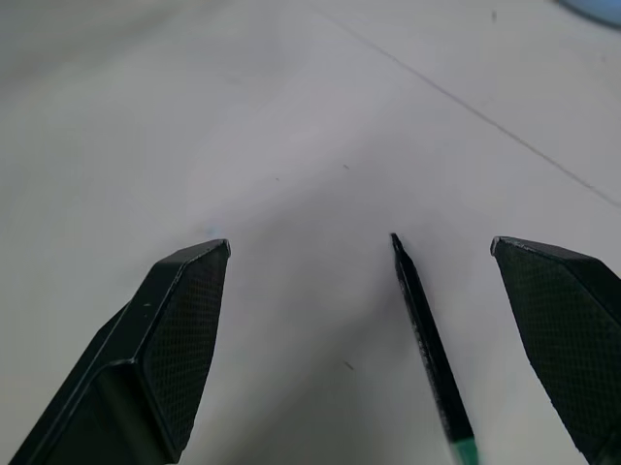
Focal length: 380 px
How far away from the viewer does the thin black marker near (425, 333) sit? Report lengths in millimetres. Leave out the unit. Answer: 182
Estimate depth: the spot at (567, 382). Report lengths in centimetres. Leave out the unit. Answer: 7
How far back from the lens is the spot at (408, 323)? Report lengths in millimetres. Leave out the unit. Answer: 192
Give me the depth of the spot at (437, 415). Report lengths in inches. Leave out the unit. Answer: 7
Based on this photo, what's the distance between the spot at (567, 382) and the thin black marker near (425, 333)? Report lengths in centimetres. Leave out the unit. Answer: 11
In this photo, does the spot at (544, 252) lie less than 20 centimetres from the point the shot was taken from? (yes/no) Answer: Yes
